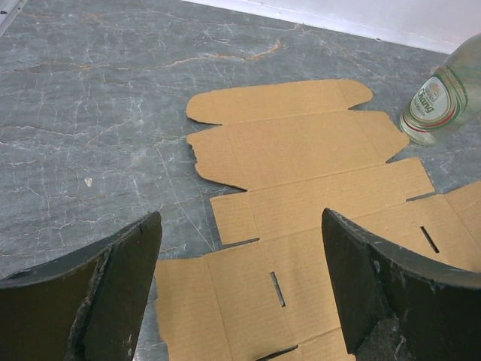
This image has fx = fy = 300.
Query: Are you pointing at the cardboard seen at column 289, row 144 closely enough that the miss is under 50 millimetres?
Result: no
Query: Quick check: fingertips to the cardboard seen at column 289, row 144, along the approach axis, how far (millimeters)? Roughly is fine.
Result: 168 millimetres
